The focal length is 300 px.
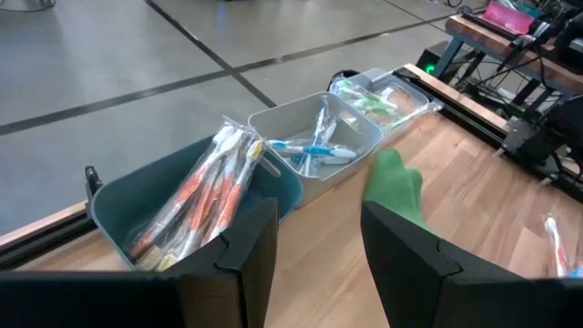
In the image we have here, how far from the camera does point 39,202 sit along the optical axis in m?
1.21

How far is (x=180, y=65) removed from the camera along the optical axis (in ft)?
7.16

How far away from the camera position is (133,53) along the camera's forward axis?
6.989 feet

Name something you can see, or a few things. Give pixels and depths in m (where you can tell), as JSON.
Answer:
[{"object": "clear bin", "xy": [383, 91]}, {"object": "dark grey bin", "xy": [182, 210], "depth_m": 0.336}]

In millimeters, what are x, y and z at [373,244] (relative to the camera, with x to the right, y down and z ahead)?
(25, 24, 91)

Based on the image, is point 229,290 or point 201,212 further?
point 201,212

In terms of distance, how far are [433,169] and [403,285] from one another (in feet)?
1.86

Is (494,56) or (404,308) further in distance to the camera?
(494,56)

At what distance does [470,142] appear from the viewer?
687 millimetres

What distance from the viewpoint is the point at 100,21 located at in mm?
2325

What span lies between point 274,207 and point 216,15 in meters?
3.32

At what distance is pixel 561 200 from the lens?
24.21 inches

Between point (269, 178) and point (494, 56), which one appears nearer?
point (269, 178)

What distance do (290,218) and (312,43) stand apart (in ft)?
9.63

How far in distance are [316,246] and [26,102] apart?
191.7 cm

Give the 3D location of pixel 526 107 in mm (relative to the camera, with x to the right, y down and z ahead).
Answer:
(2064, -520, 2586)

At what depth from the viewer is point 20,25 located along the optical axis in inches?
79.24

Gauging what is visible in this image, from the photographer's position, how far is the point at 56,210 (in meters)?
1.20
